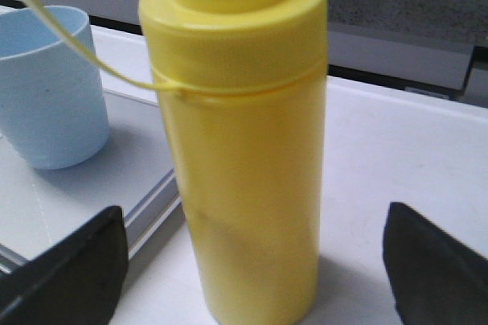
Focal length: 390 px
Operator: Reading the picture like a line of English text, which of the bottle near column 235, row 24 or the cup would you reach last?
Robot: the bottle
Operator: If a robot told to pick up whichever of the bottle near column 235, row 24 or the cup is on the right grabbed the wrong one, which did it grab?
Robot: the cup
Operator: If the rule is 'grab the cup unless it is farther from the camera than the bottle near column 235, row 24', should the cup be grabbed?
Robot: no
